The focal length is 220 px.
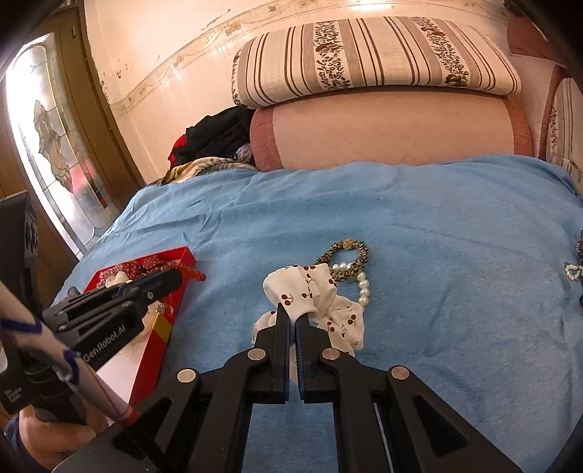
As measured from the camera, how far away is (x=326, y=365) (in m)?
0.073

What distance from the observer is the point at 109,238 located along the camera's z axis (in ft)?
1.800

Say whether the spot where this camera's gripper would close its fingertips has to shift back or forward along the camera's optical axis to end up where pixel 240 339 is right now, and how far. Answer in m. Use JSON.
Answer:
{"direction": "forward", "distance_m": 0.081}

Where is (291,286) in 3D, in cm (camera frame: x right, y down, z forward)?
(0.2, 2.0, 12.5)

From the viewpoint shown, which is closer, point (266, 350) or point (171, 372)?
point (266, 350)

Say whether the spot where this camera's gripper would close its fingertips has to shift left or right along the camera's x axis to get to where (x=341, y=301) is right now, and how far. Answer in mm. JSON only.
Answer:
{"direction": "right", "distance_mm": 33}

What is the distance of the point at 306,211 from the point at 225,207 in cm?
19.3

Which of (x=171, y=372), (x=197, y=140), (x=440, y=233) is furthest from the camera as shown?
(x=197, y=140)

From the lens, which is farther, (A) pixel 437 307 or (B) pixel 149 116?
(B) pixel 149 116

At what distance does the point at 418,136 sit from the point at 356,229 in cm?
32.6

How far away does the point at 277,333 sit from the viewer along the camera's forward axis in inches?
3.69

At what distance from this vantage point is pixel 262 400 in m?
0.066

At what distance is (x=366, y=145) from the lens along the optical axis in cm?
44.8

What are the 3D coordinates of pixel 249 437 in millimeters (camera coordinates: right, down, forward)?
(-31, 149, 131)

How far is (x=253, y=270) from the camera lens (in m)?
0.272

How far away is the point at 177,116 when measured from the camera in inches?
33.03

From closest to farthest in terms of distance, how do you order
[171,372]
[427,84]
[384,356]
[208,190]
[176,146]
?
[384,356] → [171,372] → [427,84] → [208,190] → [176,146]

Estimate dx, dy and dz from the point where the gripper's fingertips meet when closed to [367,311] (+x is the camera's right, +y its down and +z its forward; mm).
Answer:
(73, 19, 66)

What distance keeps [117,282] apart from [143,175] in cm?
112.9

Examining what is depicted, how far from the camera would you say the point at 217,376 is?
0.069m

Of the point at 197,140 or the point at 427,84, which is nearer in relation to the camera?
the point at 427,84

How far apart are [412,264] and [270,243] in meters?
0.180

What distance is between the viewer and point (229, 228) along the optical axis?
379mm

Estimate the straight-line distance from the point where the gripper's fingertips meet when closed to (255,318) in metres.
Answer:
0.108

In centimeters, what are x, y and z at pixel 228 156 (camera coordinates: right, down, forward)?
(-18.3, -29.4, 63.4)

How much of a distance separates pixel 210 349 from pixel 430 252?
0.856ft

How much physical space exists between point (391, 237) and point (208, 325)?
236 millimetres
